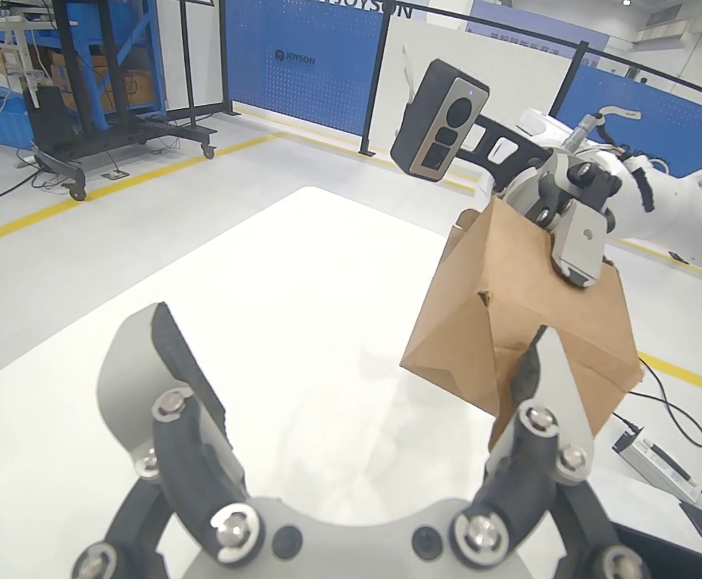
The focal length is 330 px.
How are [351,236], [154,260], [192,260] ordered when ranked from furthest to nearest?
1. [154,260]
2. [351,236]
3. [192,260]

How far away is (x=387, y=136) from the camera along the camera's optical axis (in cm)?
304.1

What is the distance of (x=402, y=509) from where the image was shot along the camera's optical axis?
0.938 ft

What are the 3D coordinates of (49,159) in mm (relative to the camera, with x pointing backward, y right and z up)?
(-1730, -1604, 696)

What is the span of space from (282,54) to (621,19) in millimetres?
5235

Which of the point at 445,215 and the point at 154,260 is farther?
the point at 445,215

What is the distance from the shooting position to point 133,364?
0.267ft

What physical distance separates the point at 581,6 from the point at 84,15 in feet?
20.704

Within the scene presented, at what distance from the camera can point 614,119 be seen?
230.0 cm

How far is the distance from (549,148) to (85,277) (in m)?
1.615

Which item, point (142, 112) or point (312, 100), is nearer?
point (142, 112)

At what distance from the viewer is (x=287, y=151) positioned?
9.469 feet

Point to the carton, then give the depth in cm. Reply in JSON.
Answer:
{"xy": [526, 314], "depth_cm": 12.4}

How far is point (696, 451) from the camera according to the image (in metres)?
1.092

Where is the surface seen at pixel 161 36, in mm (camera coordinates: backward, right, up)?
(-2528, -1442, 1930)

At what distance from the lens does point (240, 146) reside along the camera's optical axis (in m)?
2.772

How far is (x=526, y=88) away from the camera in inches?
95.35

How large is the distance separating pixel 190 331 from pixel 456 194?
280.8cm
